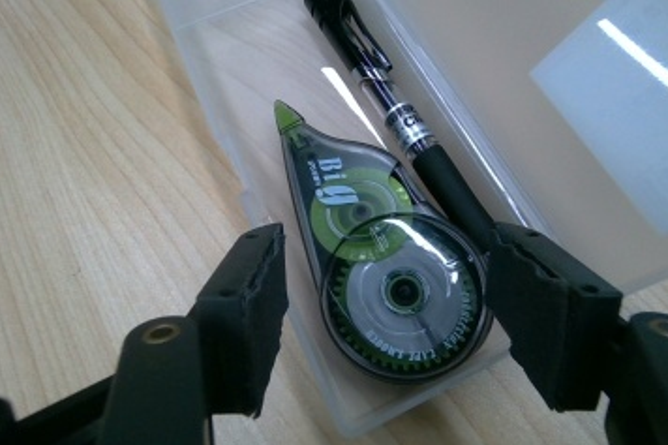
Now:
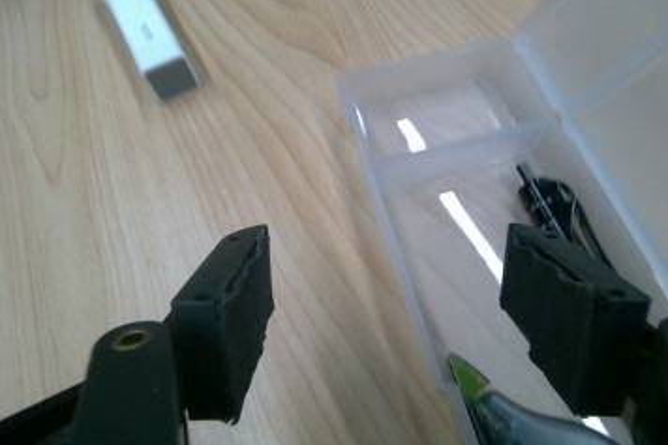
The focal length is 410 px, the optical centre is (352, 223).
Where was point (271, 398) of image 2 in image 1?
[100, 199]
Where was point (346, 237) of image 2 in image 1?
[161, 69]
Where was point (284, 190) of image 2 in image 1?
[104, 42]
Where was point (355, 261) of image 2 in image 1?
[170, 85]
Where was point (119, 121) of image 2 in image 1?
out of view
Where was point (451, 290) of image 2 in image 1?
[253, 92]
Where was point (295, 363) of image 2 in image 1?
[120, 169]
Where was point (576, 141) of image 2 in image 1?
out of view
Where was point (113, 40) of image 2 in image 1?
out of view
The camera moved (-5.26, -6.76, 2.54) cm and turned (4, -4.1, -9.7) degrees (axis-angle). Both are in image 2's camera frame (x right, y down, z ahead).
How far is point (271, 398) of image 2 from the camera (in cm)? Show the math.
In image 1: (100, 199)
Lens distortion: small
Corrected for the turn = (100, 199) rotated by (-4, 4.1, 9.7) degrees = (145, 190)
Shift in y = 190 − 398 = -208 px
Pixels from centre = 190 − 223 = -33 px
Depth = (focal length × move down − pixels from centre × move ahead) ÷ shift = (410 × (-6.76) − (-33) × 2.54) ÷ (-208) = (-2771.6 − (-83.82)) ÷ (-208) = -2687.78 ÷ (-208) = 12.9 cm
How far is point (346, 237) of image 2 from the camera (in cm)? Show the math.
In image 1: (161, 69)
Lens distortion: small
Corrected for the turn = (161, 69) rotated by (-4, 4.1, 9.7) degrees = (224, 79)
Shift in y = 79 − 237 = -158 px
Pixels from centre = 79 − 223 = -144 px
Depth = (focal length × move down − pixels from centre × move ahead) ÷ shift = (410 × (-6.76) − (-144) × 2.54) ÷ (-158) = (-2771.6 − (-365.76)) ÷ (-158) = -2405.84 ÷ (-158) = 15.2 cm
